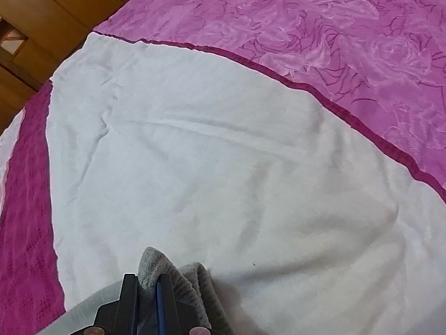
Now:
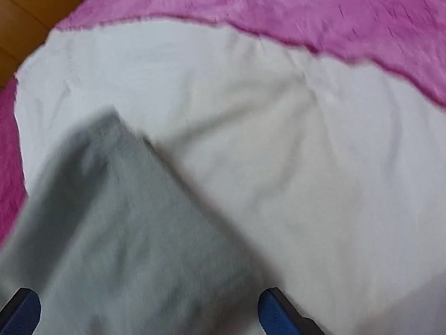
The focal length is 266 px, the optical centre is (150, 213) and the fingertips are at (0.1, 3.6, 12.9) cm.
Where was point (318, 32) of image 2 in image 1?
[421, 139]
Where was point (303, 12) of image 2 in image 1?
[404, 97]
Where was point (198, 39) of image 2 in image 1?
[268, 98]
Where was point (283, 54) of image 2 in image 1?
[377, 165]
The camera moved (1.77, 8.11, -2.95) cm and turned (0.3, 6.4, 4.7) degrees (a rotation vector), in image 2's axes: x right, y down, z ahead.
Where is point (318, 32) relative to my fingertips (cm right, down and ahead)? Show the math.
Same point in image 1: (421, 139)
Lens distortion: too large to triangulate
Estimated depth ~ 13.8 cm
Right of the camera ~ 13.0 cm
Down from the camera ~ -14.0 cm
From the fingertips = (right, down, depth) - fingertips = (13.0, -14.0, 13.8) - (0.1, 3.6, 12.9) = (12.9, -17.6, 0.9) cm
Between the fingers? no
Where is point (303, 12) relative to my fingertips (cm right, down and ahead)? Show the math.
Same point in image 1: (404, 97)
Lens distortion: too large to triangulate
Estimated depth ~ 15.2 cm
Right of the camera ~ 13.5 cm
Down from the camera ~ -17.6 cm
From the fingertips = (right, down, depth) - fingertips = (13.5, -17.6, 15.2) - (0.1, 3.6, 12.9) = (13.4, -21.2, 2.3) cm
Between the fingers? no
